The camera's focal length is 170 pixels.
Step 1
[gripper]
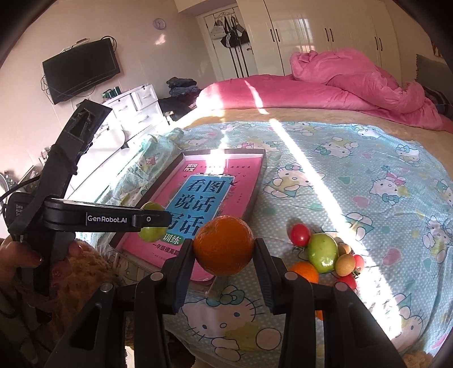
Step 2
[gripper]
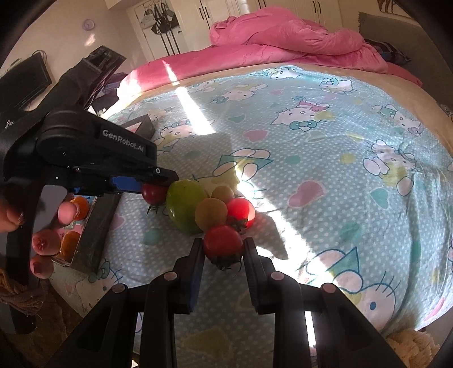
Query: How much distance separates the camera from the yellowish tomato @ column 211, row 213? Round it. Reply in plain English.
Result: It's about 13 centimetres away.
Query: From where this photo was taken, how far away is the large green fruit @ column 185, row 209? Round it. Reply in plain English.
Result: The camera is 15 centimetres from the large green fruit @ column 185, row 209.
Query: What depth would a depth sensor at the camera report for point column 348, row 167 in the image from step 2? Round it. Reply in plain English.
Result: I'd estimate 15 centimetres.
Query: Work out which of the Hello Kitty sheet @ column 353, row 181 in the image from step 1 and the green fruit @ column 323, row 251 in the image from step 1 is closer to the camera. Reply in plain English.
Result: The green fruit is closer to the camera.
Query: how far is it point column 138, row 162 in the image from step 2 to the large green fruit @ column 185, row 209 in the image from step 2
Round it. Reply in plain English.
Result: Estimated: 6 centimetres.
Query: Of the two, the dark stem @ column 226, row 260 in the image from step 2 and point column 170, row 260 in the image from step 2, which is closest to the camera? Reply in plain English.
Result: The dark stem @ column 226, row 260 in the image from step 2 is in front.
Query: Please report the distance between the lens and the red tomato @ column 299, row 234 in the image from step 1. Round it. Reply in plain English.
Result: It's 21 centimetres away.
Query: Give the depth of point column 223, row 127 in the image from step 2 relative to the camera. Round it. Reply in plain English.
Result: Estimated at 26 centimetres.
